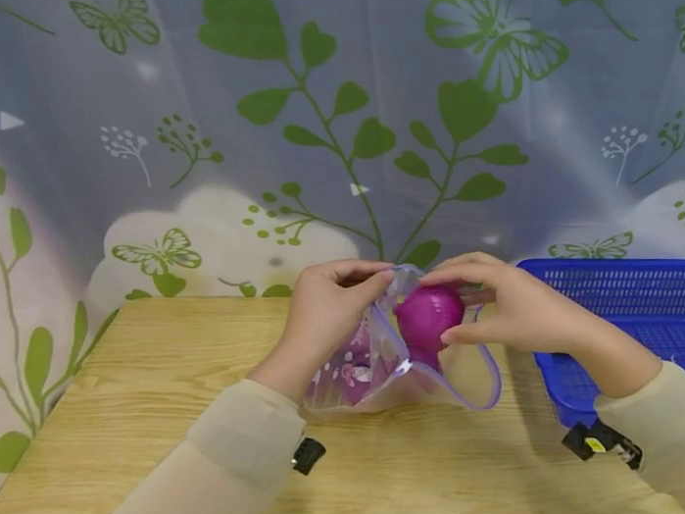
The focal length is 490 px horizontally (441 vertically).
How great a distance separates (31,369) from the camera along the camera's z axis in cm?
64.0

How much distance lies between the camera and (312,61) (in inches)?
19.91

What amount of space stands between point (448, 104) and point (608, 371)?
12.76 inches

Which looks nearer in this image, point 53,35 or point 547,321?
point 547,321

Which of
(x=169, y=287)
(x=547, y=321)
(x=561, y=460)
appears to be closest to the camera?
(x=547, y=321)

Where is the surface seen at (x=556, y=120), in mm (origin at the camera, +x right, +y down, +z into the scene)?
(243, -174, 526)

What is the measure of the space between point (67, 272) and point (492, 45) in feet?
1.97

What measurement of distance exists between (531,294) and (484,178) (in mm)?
232

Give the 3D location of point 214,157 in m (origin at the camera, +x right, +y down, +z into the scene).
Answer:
(-0.145, -0.129, 0.606)

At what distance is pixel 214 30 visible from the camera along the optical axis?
49.6cm

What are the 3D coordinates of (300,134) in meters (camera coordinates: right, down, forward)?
(-0.046, -0.154, 0.572)

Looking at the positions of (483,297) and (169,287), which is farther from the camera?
(169,287)

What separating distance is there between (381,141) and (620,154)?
295 millimetres

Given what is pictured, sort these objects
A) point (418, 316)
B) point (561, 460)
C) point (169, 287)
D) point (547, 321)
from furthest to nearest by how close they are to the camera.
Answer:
point (169, 287) → point (561, 460) → point (418, 316) → point (547, 321)

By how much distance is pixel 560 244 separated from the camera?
2.118ft

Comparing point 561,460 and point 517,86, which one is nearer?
point 517,86

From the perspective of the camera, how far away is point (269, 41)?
19.66 inches

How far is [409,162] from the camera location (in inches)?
22.70

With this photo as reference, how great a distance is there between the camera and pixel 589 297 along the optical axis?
70.6 centimetres

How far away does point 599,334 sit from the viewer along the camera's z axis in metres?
0.36

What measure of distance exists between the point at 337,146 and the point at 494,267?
0.27m

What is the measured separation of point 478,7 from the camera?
0.43m

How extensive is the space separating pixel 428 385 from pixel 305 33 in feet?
1.31
